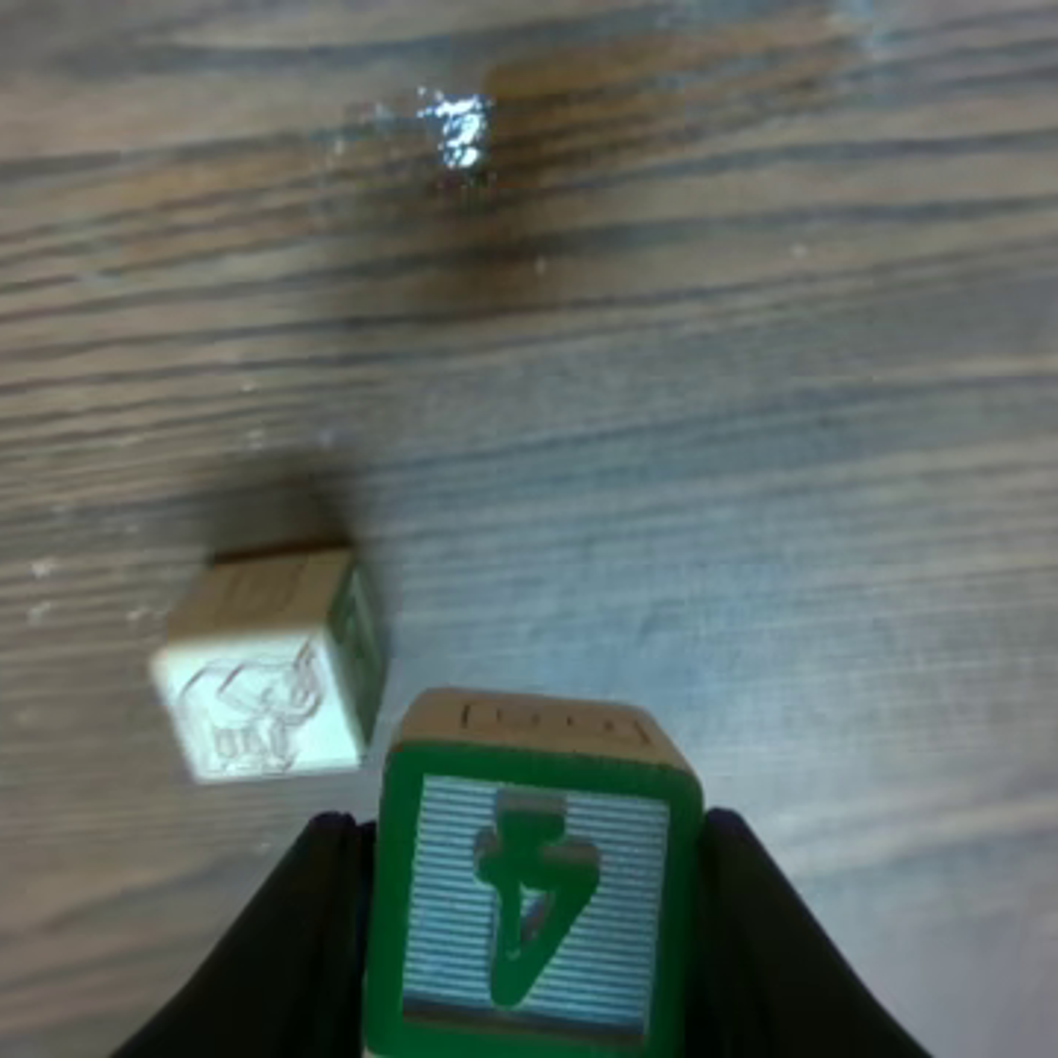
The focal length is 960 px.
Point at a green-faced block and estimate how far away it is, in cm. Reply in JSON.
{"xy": [539, 797], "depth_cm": 8.0}
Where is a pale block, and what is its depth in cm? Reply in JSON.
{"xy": [271, 656], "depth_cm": 15.6}
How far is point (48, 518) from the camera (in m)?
0.182
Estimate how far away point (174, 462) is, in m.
0.175
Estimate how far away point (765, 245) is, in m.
0.152
